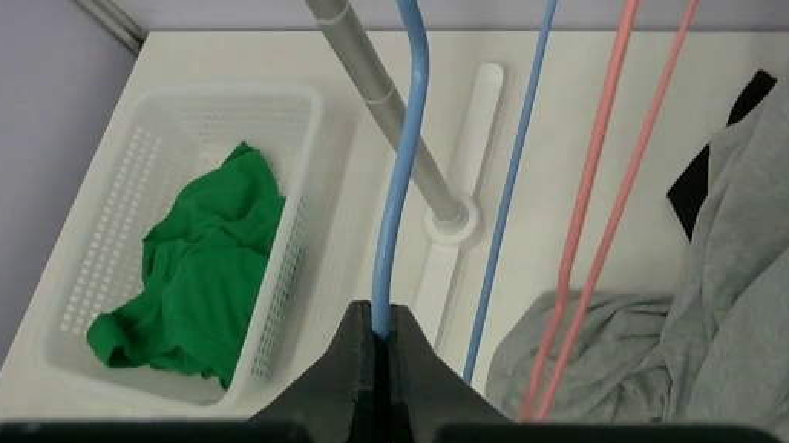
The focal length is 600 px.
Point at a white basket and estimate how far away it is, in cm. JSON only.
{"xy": [187, 129], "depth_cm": 74.3}
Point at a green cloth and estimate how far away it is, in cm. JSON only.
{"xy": [204, 259], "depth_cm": 61.5}
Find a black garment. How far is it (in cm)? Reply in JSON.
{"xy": [687, 195], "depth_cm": 54.8}
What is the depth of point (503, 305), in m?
0.578
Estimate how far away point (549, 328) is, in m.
0.522
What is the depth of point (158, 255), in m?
0.690
